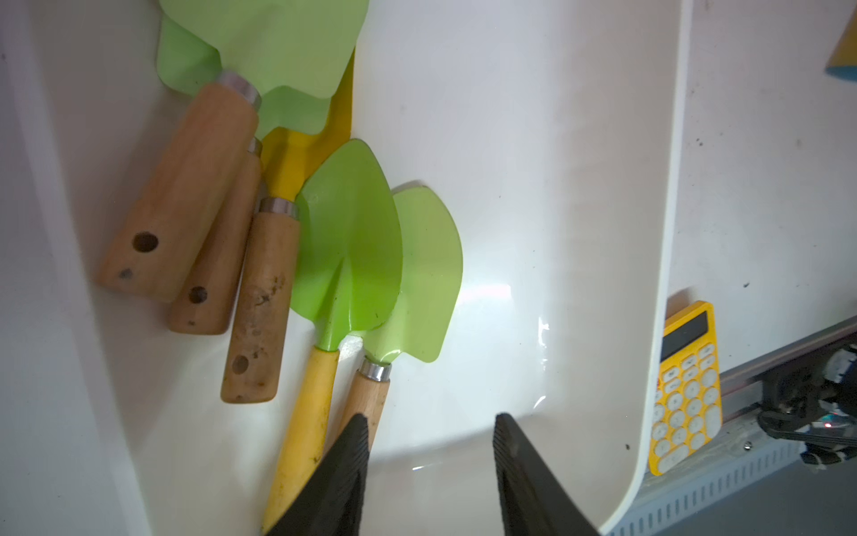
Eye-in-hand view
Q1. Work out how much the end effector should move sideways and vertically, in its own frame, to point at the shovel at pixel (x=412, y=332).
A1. 1.1 cm left, 3.0 cm down.

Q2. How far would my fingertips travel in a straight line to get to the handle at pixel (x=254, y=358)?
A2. Around 8.1 cm.

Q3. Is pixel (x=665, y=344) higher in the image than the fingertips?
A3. Yes.

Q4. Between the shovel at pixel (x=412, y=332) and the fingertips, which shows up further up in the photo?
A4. The shovel at pixel (x=412, y=332).

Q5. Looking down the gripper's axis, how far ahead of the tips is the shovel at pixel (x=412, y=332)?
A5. Around 8.4 cm.

